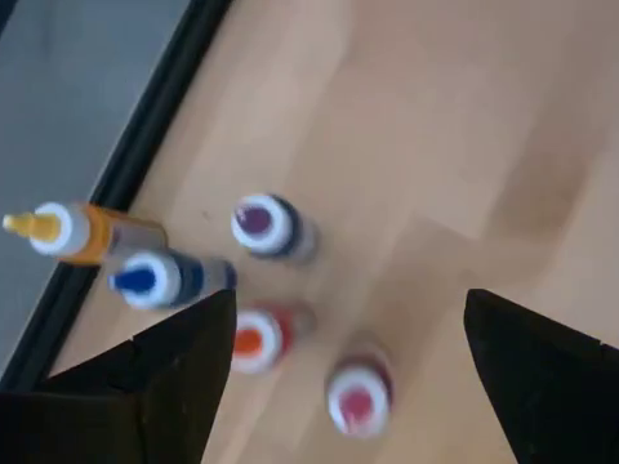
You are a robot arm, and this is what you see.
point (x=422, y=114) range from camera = 0.298 metres.
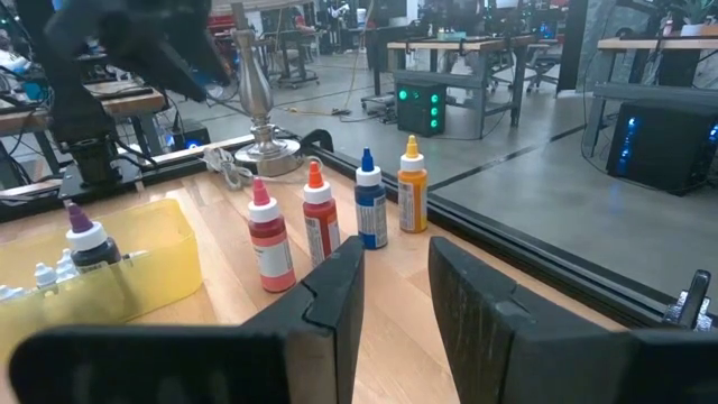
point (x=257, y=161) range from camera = 0.672 metres.
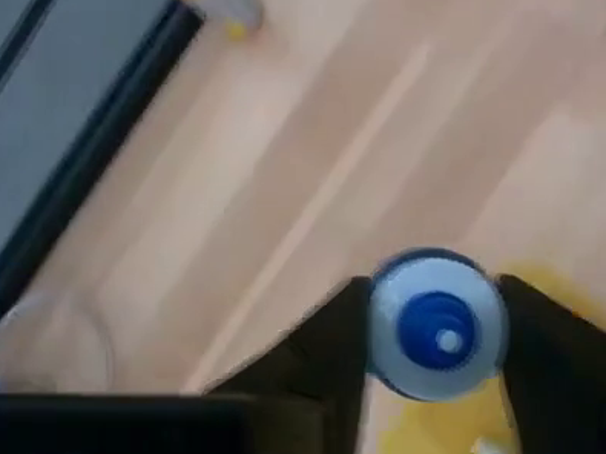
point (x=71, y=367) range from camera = 0.389 metres.
